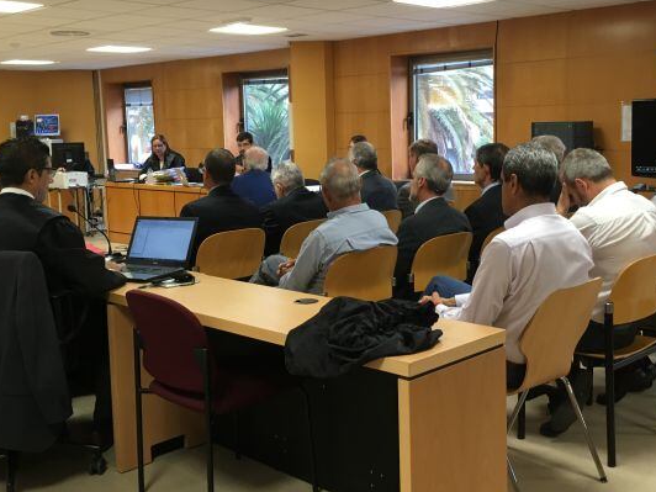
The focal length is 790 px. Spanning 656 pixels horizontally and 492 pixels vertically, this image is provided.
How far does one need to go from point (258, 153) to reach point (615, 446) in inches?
158

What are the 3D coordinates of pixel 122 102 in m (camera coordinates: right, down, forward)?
(-3.60, -2.52, 14.08)

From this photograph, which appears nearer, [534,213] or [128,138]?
[534,213]

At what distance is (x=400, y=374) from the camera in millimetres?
2119

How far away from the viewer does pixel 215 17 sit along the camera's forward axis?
7.69 metres

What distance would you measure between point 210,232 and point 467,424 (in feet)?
9.45

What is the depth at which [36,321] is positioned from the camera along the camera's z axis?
2.88 m

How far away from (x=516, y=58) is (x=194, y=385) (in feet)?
20.7

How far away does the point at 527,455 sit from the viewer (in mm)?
3318

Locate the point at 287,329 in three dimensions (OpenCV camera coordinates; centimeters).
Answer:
(-12, 25, 242)

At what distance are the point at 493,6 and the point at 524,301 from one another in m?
5.10

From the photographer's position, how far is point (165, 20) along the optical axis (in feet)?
25.7

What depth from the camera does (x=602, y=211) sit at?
345 cm

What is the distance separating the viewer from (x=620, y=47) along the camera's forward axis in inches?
283

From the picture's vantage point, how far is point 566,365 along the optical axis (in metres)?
2.91

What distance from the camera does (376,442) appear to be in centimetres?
286

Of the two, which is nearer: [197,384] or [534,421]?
[197,384]

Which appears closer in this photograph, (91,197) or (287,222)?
(287,222)

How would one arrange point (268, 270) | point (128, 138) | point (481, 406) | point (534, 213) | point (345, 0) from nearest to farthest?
point (481, 406) → point (534, 213) → point (268, 270) → point (345, 0) → point (128, 138)

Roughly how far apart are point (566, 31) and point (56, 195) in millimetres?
7878

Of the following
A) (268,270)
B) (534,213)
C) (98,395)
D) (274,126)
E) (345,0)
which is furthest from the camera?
(274,126)

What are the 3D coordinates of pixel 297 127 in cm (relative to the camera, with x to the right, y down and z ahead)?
(-38, -152, 1010)

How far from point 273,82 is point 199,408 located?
9.28 m
